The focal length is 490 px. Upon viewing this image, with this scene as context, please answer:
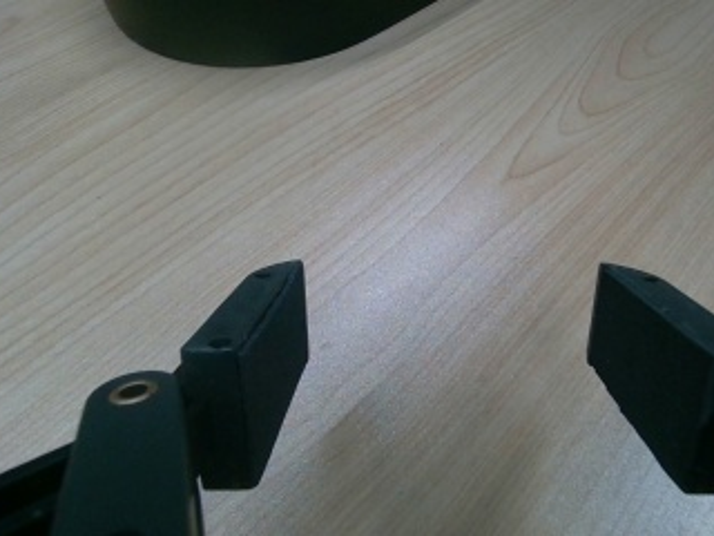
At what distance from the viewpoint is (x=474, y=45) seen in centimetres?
20.3

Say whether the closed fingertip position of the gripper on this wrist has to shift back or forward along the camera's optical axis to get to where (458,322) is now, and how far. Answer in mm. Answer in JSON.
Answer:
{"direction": "forward", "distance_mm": 21}

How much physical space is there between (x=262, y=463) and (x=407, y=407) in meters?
0.05

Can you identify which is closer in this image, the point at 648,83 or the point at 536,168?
the point at 536,168

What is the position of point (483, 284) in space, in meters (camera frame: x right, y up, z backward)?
(0.037, -0.005, -0.139)

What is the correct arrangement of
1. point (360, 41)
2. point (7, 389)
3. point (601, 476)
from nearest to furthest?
point (601, 476)
point (7, 389)
point (360, 41)

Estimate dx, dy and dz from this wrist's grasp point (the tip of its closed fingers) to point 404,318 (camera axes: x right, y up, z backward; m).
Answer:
(-0.007, -0.006, -0.023)

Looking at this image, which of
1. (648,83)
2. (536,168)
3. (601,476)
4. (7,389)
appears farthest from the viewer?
(648,83)

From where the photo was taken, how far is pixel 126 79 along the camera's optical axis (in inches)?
8.05

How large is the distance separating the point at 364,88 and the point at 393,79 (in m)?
0.01

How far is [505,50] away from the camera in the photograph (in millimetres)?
200

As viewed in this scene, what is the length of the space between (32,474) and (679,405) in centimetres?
8.7

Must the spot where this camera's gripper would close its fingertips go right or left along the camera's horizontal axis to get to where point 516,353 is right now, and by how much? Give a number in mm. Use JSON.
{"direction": "right", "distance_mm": 22}

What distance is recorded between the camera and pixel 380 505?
109 millimetres

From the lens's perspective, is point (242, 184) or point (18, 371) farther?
point (242, 184)

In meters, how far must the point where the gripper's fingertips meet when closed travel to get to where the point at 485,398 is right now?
0.03

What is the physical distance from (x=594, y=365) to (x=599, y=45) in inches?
6.48

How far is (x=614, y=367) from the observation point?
0.09 m

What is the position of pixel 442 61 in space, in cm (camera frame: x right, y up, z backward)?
(3.6, 8.6, -19.8)

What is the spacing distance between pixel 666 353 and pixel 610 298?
0.02 meters

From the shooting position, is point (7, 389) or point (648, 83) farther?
point (648, 83)

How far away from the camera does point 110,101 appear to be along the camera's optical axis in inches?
7.77

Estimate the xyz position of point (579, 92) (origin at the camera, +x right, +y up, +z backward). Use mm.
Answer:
(87, 69, -182)

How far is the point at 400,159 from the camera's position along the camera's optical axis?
0.17 metres

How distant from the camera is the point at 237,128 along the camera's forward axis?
0.18m

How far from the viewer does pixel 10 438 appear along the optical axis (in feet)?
0.41

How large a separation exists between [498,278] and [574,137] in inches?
2.73
